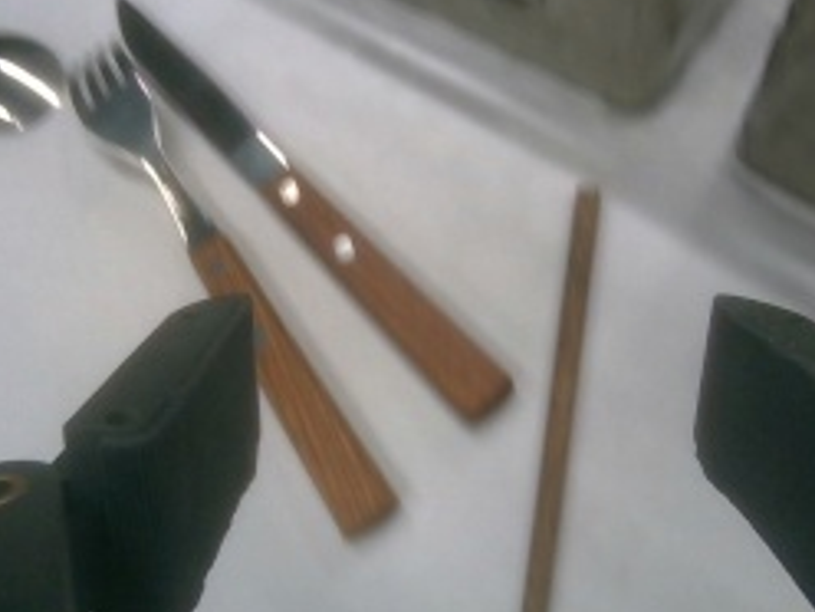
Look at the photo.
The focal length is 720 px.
<question>Does the riveted wooden handle seen at (x=468, y=380) stretch wider than 27 millimetres?</question>
<answer>No</answer>
<question>Say which is more distant from the camera: the fork seen at (x=110, y=100) or the riveted wooden handle seen at (x=468, y=380).</question>
<answer>The fork</answer>
